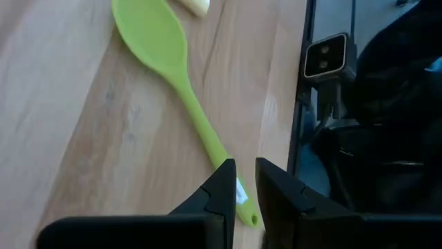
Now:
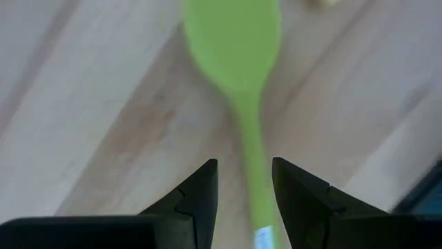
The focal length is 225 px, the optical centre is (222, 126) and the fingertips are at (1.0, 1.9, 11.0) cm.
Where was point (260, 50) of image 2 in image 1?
[176, 43]
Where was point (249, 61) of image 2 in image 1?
[172, 50]
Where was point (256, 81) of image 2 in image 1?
[181, 62]
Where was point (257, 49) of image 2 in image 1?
[174, 43]
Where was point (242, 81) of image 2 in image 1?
[173, 63]
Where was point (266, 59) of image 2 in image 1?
[182, 48]
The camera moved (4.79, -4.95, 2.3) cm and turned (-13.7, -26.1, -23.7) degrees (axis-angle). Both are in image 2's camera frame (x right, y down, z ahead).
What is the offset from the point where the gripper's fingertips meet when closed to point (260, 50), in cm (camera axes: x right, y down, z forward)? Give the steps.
In image 1: (176, 43)
Lens distortion: small
With the camera's turn undone = (176, 43) rotated by (13.7, 26.1, 23.7) degrees = (337, -22)
Disparity in x = 337 - 260 = 77 px
Pixels from centre = 337 - 222 = 115 px
Depth = (focal length * move right - pixels from centre * move ahead) / disparity = (225 * 4.79 - 115 * 2.3) / 77 = (1077.75 - 264.5) / 77 = 813.25 / 77 = 10.6 cm
Right of the camera = (x - centre x) * depth / focal length = (260 - 222) * 10.6 / 225 = 1.8 cm
Down from the camera = (y - centre y) * depth / focal length = (50 - 126) * 10.6 / 225 = -3.6 cm
From the fingertips = (right, down, depth) - fingertips = (1.8, -3.6, 10.6) - (1.0, 1.9, 11.0) = (0.8, -5.5, -0.4) cm
Is that point where the fingertips would close? no
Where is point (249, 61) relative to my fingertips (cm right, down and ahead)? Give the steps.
In image 1: (172, 50)
Lens distortion: small
With the camera's turn undone = (172, 50) rotated by (13.7, 26.1, 23.7) degrees = (328, -14)
Disparity in x = 328 - 249 = 79 px
Pixels from centre = 328 - 222 = 106 px
Depth = (focal length * move right - pixels from centre * move ahead) / disparity = (225 * 4.79 - 106 * 2.3) / 79 = (1077.75 - 243.8) / 79 = 833.95 / 79 = 10.6 cm
Right of the camera = (x - centre x) * depth / focal length = (249 - 222) * 10.6 / 225 = 1.3 cm
Down from the camera = (y - centre y) * depth / focal length = (61 - 126) * 10.6 / 225 = -3.1 cm
From the fingertips = (right, down, depth) - fingertips = (1.3, -3.1, 10.6) - (1.0, 1.9, 11.0) = (0.3, -5.0, -0.4) cm
Is that point where the fingertips would close? no
